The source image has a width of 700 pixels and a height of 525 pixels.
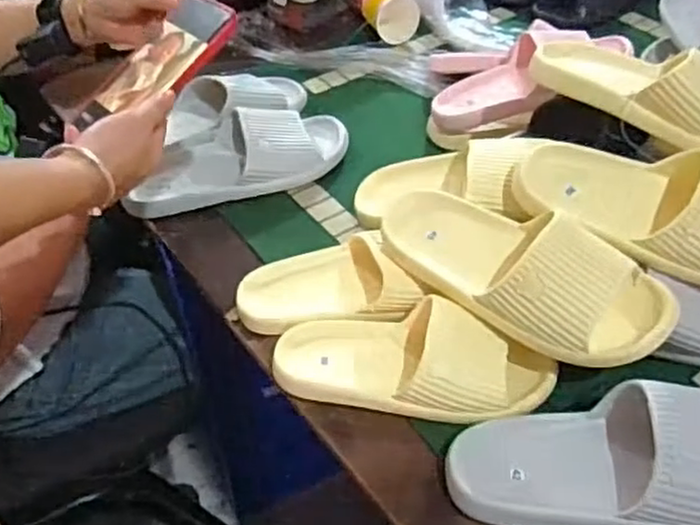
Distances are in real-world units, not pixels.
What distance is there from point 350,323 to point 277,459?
24.20 inches

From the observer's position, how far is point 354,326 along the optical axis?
0.67 meters

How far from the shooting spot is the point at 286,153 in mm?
838

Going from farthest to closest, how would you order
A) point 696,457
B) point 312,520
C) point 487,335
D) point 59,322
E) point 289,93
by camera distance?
point 312,520 > point 289,93 > point 59,322 > point 487,335 > point 696,457

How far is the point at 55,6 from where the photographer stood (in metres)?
0.85

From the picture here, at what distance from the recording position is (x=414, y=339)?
0.66m

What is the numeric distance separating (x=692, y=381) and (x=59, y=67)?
877 mm

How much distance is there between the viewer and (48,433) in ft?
2.72

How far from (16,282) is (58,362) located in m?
0.19

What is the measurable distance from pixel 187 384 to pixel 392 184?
1.243 ft

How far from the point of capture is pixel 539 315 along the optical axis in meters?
0.59

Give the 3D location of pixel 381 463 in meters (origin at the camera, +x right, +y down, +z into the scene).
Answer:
(0.026, 0.168, 0.599)

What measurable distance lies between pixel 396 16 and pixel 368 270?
1.637 feet

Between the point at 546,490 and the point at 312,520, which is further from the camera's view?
the point at 312,520

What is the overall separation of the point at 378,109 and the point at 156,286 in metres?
0.37

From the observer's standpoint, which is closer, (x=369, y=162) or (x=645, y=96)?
(x=645, y=96)

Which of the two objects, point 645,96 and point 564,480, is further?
point 645,96

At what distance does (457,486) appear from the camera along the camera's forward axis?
557 mm

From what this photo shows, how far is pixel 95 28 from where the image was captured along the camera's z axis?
830 mm

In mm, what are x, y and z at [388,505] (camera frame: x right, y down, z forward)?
(31, 196, 576)

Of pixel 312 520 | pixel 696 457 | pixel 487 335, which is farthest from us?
pixel 312 520

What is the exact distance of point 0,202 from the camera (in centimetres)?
42.2

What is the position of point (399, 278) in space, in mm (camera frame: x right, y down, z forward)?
(46, 15, 664)
